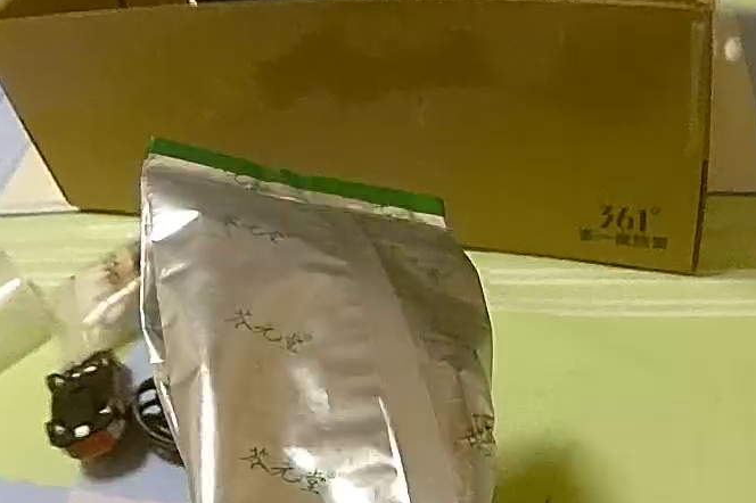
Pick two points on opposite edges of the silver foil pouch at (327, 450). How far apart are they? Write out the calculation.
True size ~ 4.9 cm
Endpoints: (184, 457), (492, 444)
Apparent size = sqrt((492 - 184)**2 + (457 - 444)**2) = 308 px
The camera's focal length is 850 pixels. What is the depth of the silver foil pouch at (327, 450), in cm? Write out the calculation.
Distance from the camera = focal length * true size / apparent size = 850 * 4.9 / 308 = 13.5 cm
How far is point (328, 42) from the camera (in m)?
0.307
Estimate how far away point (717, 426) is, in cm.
29.1
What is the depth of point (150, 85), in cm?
36.0
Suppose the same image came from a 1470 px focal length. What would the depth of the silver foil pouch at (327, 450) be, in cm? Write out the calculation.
Distance from the camera = focal length * true size / apparent size = 1470 * 4.9 / 308 = 23.4 cm
